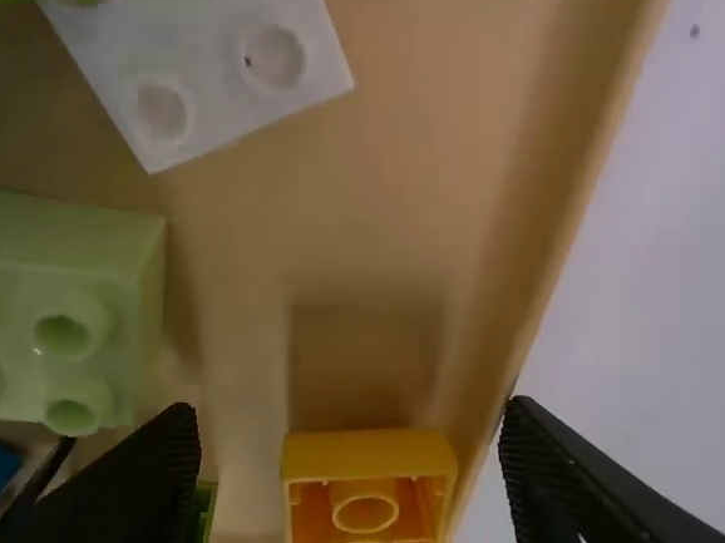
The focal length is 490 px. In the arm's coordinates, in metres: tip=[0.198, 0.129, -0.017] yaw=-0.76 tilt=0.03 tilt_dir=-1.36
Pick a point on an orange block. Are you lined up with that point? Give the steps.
Orange block: at (366, 457)
Spot straight below the gripper: (352, 427)
Error right in the image ≈ 0.002 m
Error up in the image ≈ 0.001 m
Image right, in the arm's axes = (cos(yaw), sin(yaw)) = (cos(-0.76), sin(-0.76)) = (0.725, -0.689)
Image up, in the arm's axes = (-sin(yaw), cos(yaw)) = (0.689, 0.725)
Move = error right · image right + error up · image up = 0.002 · (0.725, -0.689) + 0.001 · (0.689, 0.725) = (0.002, -0.001) m
Target = tip + move = (0.198, 0.129) + (0.002, -0.001) = (0.200, 0.128) m
Length of the move = √(0.002² + (-0.001)²) = 0.002 m
Lined up (within 0.02 m)? 0.002 < 0.02, so yes
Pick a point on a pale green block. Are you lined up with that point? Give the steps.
Pale green block: at (43, 309)
Spot straight below the gripper: (352, 427)
Error right in the image ≈ -0.042 m
Error up in the image ≈ 0.037 m
Image right, in the arm's axes = (cos(yaw), sin(yaw)) = (cos(-0.76), sin(-0.76)) = (0.725, -0.689)
Image up, in the arm's axes = (-sin(yaw), cos(yaw)) = (0.689, 0.725)
Move = error right · image right + error up · image up = -0.042 · (0.725, -0.689) + 0.037 · (0.689, 0.725) = (-0.005, 0.056) m
Target = tip + move = (0.198, 0.129) + (-0.005, 0.056) = (0.193, 0.185) m
Length of the move = √((-0.005)² + 0.056²) = 0.056 m
Lined up (within 0.02 m)? 0.056 ≥ 0.02, so no
